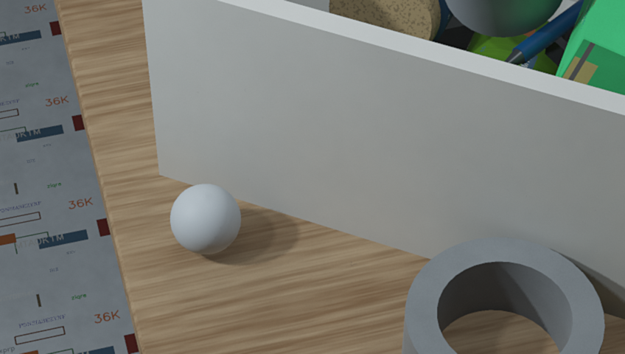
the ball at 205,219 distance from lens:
1001 millimeters.
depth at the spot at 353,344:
990 millimeters.
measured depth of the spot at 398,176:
984 millimeters.
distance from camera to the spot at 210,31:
953 millimeters.
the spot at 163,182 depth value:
1068 millimeters.
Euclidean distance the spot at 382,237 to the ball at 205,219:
112 millimeters.
